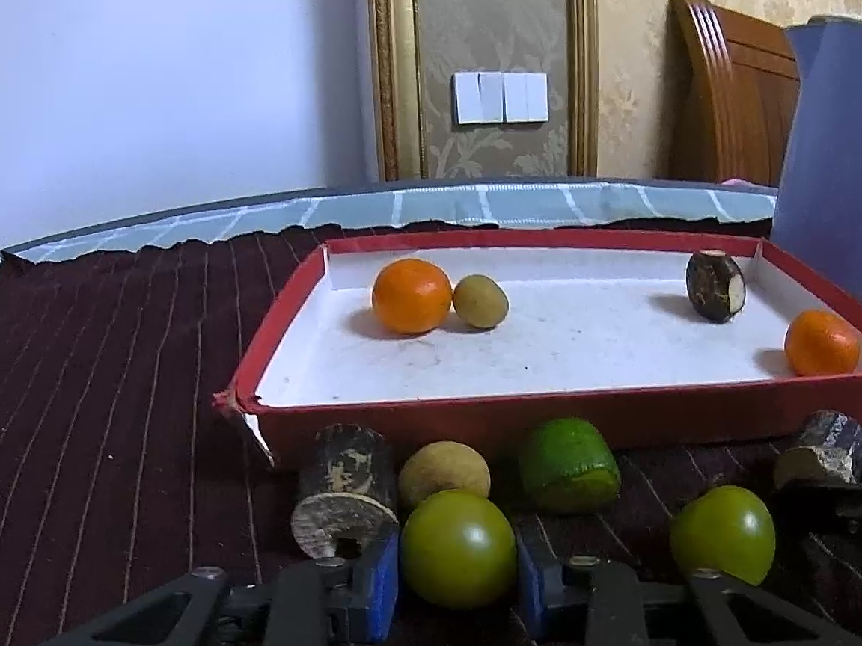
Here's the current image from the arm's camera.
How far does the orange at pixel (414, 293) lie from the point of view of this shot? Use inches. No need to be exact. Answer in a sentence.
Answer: Measured from the camera, the orange at pixel (414, 293) is 11in away.
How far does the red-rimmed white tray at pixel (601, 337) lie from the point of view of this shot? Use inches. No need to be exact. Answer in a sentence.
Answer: Measured from the camera, the red-rimmed white tray at pixel (601, 337) is 12in away.
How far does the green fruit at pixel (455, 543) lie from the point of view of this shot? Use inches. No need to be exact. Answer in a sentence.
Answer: Measured from the camera, the green fruit at pixel (455, 543) is 5in away.
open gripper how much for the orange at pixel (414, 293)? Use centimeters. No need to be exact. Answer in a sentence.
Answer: The orange at pixel (414, 293) measures 4cm across.
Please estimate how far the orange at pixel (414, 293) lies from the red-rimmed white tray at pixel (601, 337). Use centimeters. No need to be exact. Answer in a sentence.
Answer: The Euclidean distance from the orange at pixel (414, 293) to the red-rimmed white tray at pixel (601, 337) measures 10cm.
